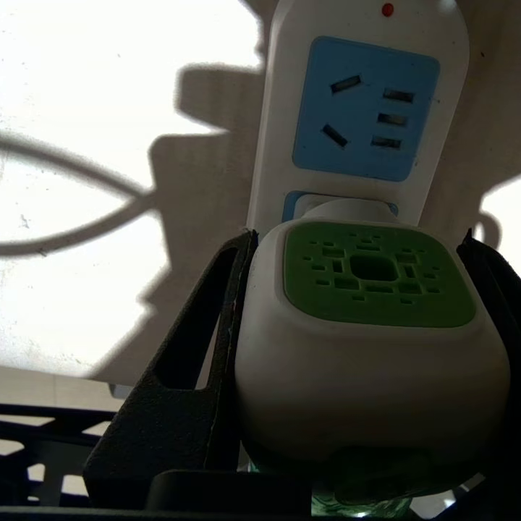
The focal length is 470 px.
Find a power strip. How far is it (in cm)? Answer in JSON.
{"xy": [361, 108], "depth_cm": 11.3}
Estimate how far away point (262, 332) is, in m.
0.08
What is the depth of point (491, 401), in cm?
7.5
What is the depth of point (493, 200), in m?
0.18
